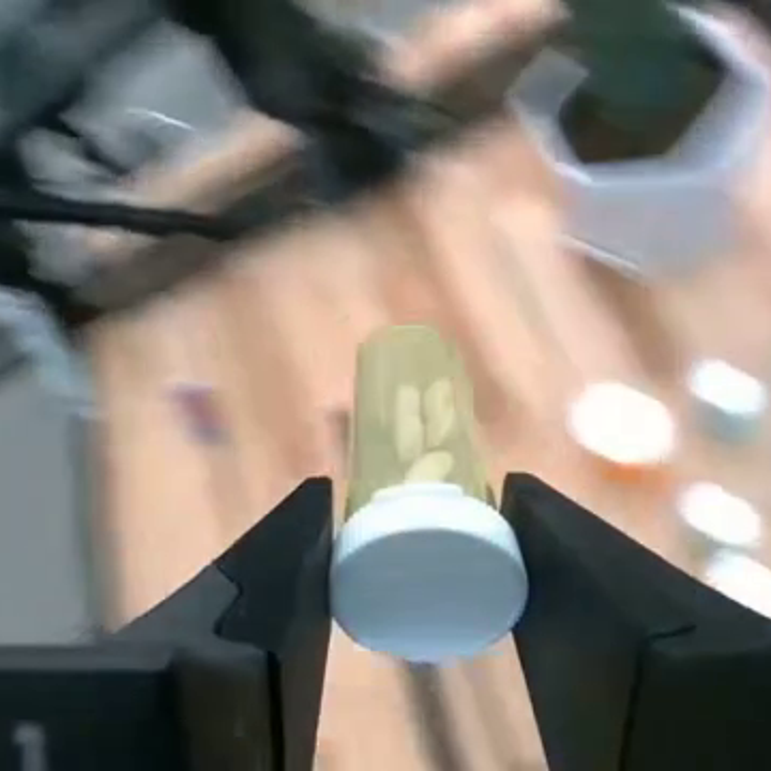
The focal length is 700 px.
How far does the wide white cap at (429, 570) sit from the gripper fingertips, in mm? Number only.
24
